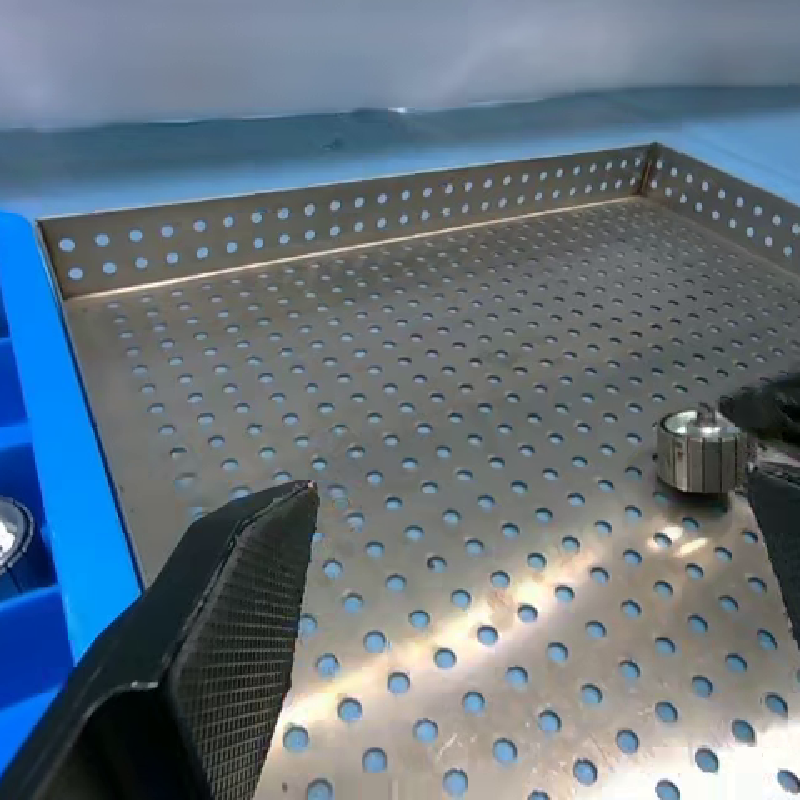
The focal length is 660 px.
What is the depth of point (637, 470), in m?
0.260
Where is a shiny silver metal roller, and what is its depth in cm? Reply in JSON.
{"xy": [704, 454], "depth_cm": 24.1}
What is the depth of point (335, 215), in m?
0.372
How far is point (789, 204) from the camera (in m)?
0.426
